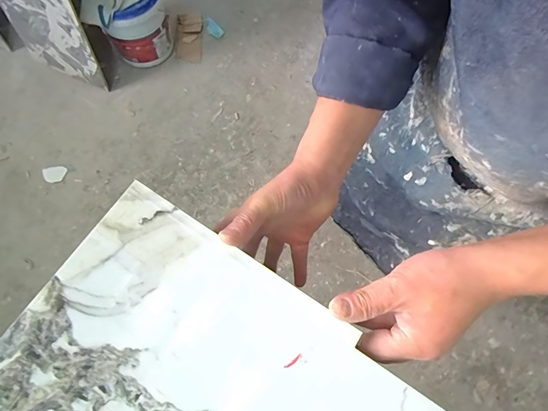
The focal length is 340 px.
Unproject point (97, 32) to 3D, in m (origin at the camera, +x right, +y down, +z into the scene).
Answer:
(-0.695, -0.678, 1.344)

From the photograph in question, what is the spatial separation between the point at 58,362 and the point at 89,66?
1.369 m

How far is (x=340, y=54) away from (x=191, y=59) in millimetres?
1280

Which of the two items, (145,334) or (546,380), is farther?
(546,380)

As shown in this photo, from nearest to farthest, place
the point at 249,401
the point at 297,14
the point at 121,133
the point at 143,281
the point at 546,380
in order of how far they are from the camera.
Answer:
the point at 249,401
the point at 143,281
the point at 546,380
the point at 121,133
the point at 297,14

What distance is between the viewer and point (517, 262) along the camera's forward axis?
245mm

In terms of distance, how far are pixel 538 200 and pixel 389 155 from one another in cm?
25.1

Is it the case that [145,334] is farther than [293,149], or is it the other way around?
[293,149]

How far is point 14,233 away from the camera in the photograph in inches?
46.85

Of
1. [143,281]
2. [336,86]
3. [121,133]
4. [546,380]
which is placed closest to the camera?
[143,281]

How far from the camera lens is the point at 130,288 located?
286mm

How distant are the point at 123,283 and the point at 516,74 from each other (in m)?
0.314

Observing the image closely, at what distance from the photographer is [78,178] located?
1273mm

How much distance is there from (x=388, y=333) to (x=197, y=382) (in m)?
0.156

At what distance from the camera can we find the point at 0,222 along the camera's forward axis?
3.924ft

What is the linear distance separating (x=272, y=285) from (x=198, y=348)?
0.249ft

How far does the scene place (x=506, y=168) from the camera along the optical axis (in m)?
0.289

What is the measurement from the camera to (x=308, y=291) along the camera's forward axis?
1.162m

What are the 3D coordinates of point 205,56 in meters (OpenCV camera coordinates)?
(-0.294, -0.636, 1.461)

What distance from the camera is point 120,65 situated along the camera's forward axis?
150.2 centimetres

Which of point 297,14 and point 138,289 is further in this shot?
point 297,14

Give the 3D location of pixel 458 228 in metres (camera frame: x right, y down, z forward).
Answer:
(0.313, 0.039, 0.579)

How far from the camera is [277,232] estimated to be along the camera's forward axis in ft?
1.320
